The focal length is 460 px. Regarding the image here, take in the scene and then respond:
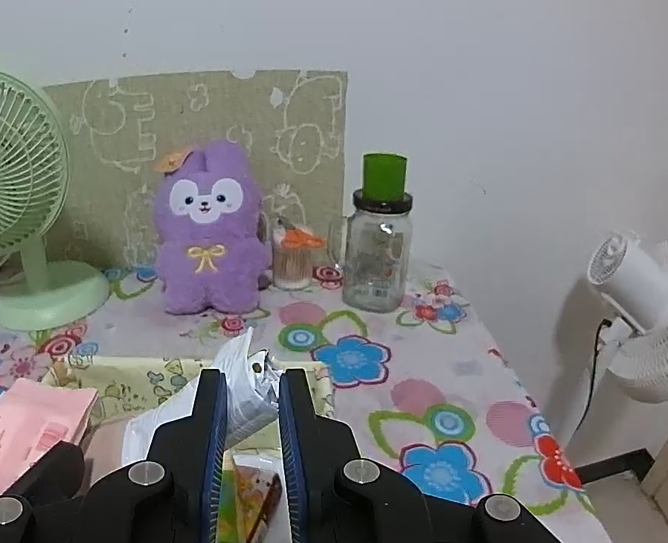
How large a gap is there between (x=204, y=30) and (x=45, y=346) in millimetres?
449

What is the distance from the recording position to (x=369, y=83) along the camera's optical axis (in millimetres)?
592

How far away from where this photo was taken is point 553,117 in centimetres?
64.6

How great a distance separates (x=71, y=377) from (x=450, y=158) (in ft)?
1.875

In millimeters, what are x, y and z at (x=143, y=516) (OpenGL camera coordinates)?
(-31, -43, -65)

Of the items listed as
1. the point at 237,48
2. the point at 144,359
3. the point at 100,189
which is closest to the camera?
the point at 144,359

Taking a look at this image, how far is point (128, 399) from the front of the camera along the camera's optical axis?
0.979 ft

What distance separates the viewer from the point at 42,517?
6.0 cm

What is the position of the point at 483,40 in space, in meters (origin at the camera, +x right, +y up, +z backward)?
(0.230, 0.329, -0.584)

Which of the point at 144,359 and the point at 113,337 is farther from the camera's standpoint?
the point at 113,337

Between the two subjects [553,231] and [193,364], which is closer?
[193,364]

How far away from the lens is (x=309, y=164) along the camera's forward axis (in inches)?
24.71

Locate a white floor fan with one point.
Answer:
(656, 317)

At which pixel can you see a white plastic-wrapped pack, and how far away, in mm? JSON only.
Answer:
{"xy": [247, 391], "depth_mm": 125}

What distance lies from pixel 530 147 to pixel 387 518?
70.8cm

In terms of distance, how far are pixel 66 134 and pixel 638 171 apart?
967 mm

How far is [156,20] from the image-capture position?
51.0 cm

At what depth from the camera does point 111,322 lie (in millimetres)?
508

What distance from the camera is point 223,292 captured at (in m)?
0.530
